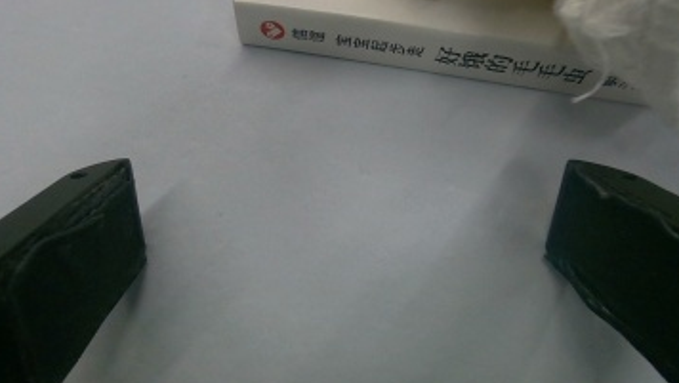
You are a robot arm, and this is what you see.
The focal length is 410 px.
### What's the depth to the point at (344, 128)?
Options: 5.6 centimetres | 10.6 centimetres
10.6 centimetres

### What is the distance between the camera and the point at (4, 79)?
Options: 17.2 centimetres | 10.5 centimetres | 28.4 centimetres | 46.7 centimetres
10.5 centimetres

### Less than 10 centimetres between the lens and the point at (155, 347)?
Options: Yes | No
Yes

